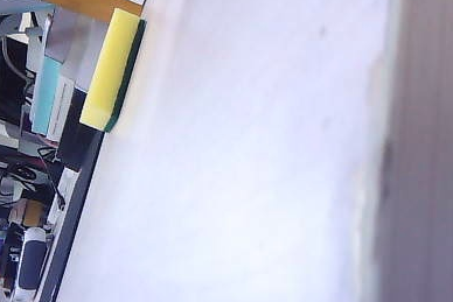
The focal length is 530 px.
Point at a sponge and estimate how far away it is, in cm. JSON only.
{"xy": [118, 54], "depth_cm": 50.2}
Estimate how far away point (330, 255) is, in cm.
7.2
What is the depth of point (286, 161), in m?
0.097
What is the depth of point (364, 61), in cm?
7.9
